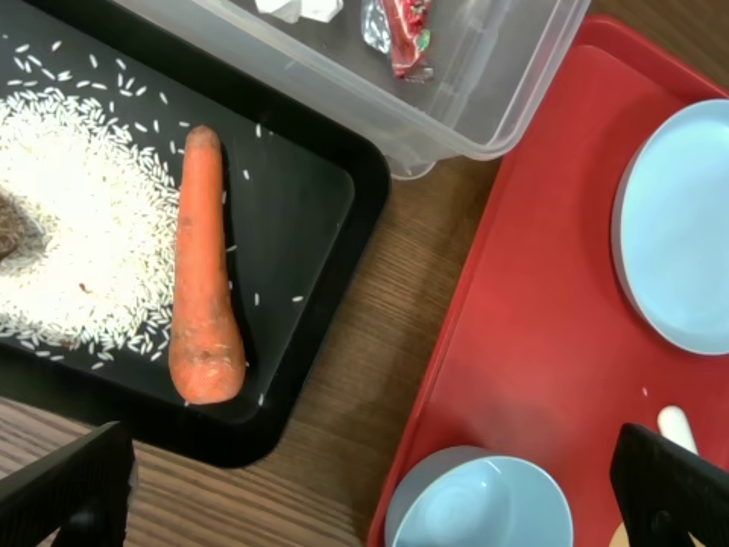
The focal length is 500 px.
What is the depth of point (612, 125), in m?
0.350
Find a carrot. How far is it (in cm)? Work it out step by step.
Position in the image: (205, 339)
Endpoints: (183, 162), (211, 402)
Size in pixels = √((211 - 183)² + (402 - 162)²) = 242 px
True size ≈ 12.6 cm
Distance = focal length · true size / size in pixels = 500 · 12.6 / 242 = 26.0 cm
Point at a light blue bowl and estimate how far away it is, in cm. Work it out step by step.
Position in the image: (479, 499)
Endpoints: (394, 496), (564, 496)
Size in pixels = 564 - 394 = 170 px
True size ≈ 10.4 cm
Distance = focal length · true size / size in pixels = 500 · 10.4 / 170 = 30.6 cm
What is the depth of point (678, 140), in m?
0.363
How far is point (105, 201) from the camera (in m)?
0.261
